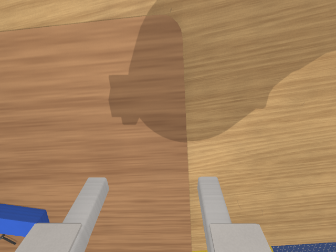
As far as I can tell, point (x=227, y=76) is 13cm from the camera.
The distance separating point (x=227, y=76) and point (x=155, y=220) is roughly 19cm.
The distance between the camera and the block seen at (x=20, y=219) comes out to 20cm.
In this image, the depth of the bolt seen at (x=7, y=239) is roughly 25cm.
